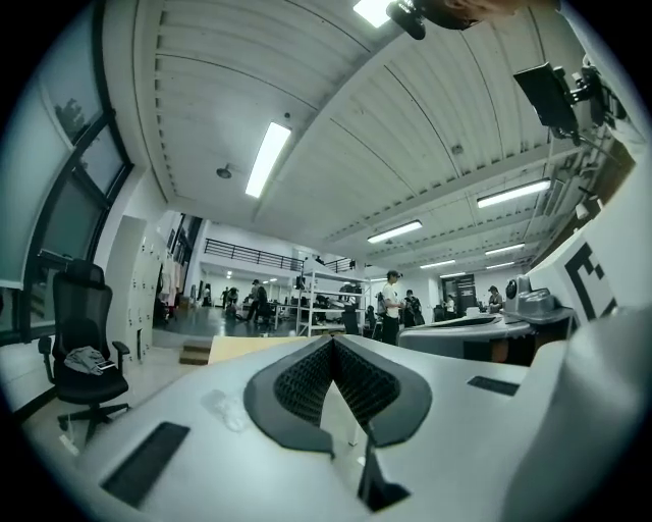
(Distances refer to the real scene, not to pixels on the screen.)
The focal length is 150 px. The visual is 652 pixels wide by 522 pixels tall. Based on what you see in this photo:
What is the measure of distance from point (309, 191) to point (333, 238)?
169.7 centimetres

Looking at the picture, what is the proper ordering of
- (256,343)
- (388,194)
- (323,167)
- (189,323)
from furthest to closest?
(189,323) > (388,194) > (323,167) > (256,343)

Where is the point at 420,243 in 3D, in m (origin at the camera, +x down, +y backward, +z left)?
(-0.461, -3.852, -2.510)

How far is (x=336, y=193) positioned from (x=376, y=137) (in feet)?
3.593

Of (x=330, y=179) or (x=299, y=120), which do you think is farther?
(x=330, y=179)

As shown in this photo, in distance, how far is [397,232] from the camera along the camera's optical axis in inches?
108.31

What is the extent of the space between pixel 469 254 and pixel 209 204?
23.579ft

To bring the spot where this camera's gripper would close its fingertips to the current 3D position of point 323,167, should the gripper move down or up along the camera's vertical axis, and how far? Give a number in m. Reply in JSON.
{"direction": "up", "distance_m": 1.281}

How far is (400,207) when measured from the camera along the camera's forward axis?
2457mm

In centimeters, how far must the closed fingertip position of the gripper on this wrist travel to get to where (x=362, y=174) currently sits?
226.7

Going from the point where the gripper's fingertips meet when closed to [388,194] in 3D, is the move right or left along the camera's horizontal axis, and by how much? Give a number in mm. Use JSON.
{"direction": "right", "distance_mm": 955}

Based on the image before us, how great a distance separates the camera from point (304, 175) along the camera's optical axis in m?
2.023

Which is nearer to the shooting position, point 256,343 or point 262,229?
point 256,343

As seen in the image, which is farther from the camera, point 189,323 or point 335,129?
point 189,323

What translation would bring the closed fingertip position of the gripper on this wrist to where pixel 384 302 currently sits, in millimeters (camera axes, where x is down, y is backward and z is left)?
(656, -2339, -930)

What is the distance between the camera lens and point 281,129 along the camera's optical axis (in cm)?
103.9

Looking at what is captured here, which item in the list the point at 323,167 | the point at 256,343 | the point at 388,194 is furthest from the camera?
the point at 388,194

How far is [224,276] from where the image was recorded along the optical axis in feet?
18.515

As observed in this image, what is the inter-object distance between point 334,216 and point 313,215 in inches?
17.06

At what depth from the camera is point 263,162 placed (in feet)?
4.558

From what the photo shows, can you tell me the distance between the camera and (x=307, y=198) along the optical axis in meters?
2.520

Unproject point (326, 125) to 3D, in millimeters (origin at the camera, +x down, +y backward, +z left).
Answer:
(-1393, -1304, 20)

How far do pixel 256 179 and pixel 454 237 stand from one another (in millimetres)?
4229

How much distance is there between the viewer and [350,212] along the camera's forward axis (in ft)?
9.430

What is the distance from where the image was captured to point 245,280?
5.748 meters

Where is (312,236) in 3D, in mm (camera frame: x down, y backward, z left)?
(-633, -4019, 428)

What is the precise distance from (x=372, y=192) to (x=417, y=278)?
438.0 centimetres
